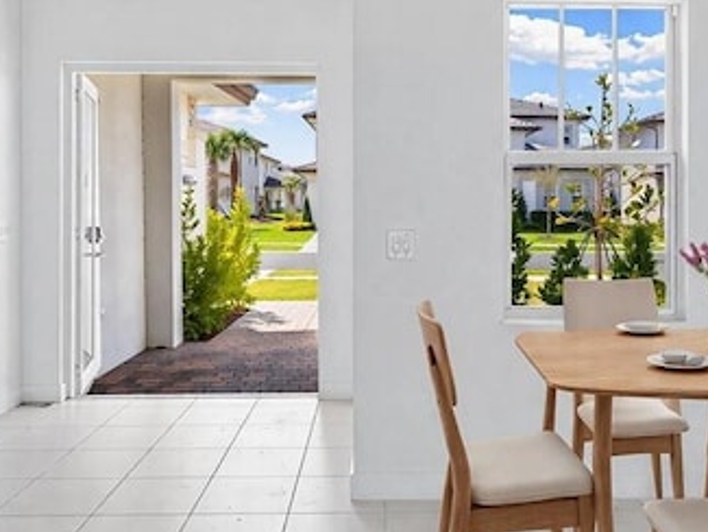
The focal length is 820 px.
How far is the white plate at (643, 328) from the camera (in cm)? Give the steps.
Opposite edges: (616, 329), (664, 329)
Actual span ≈ 17.3 cm
Span in pixels = 664 - 616 = 48 px
Distance from the camera = focal length × actual span / span in pixels = 820 × 17.3 / 48 = 295.5 cm
